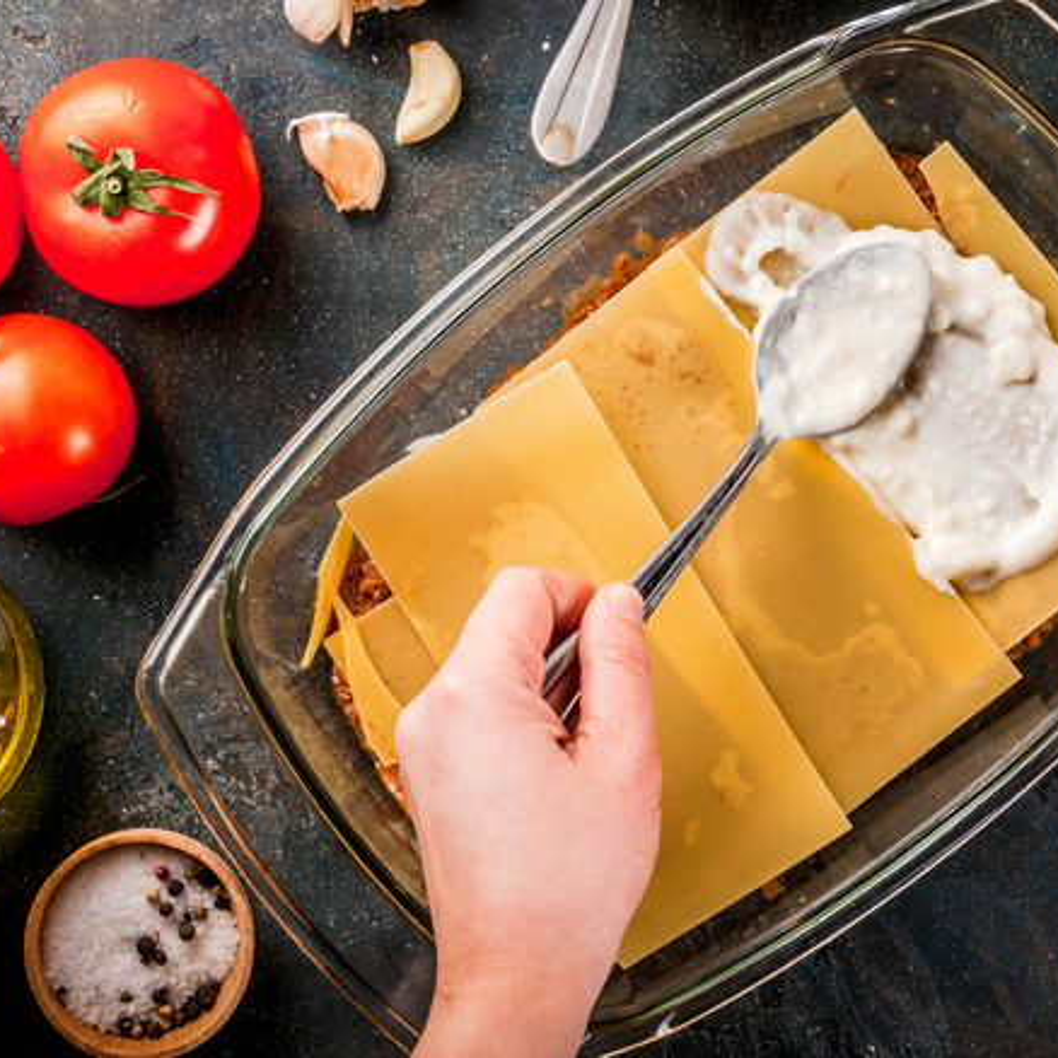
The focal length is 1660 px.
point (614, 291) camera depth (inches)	20
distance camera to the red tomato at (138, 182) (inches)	20
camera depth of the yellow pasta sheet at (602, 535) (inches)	19
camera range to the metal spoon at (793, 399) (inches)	19
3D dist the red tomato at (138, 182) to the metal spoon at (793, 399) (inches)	8
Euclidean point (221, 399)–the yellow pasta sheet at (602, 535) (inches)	6
